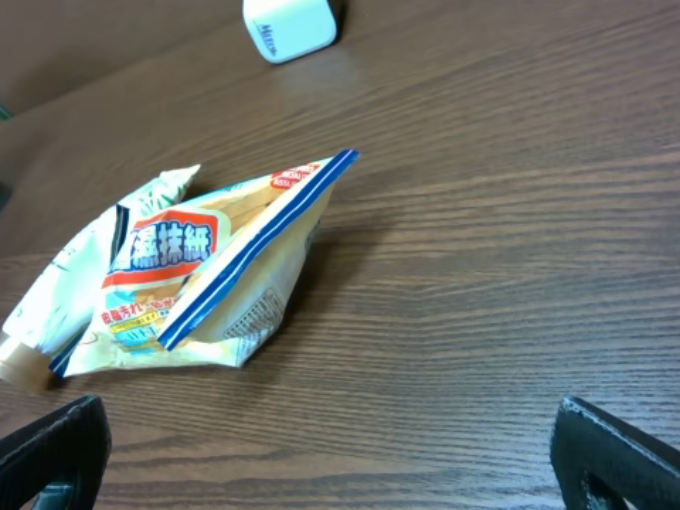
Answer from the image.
the surface at (564, 102) observed depth (inches) = 11.2
the surface at (220, 313) observed depth (inches) = 8.8
the surface at (363, 295) vs the surface at (604, 292) closest = surface at (604, 292)
